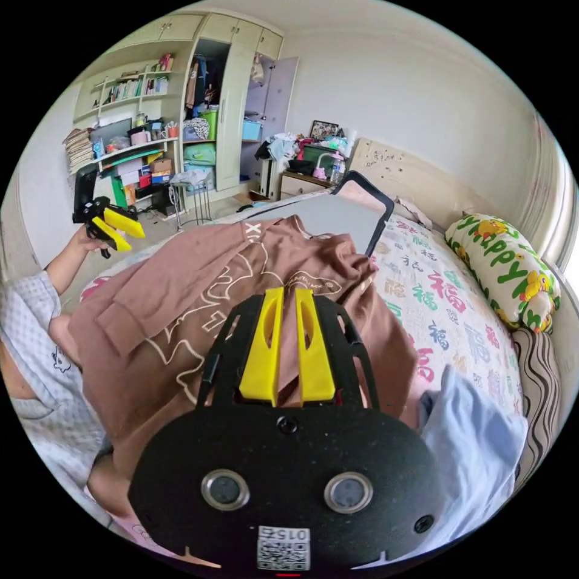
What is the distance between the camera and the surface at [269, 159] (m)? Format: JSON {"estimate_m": 1.74}
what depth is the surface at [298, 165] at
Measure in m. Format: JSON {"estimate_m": 1.67}
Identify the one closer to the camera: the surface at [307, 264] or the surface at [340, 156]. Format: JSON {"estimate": "surface at [307, 264]"}
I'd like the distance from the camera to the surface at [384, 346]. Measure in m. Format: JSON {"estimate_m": 0.30}
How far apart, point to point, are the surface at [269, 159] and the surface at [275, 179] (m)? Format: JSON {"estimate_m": 0.26}
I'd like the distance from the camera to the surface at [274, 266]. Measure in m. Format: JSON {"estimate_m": 0.43}
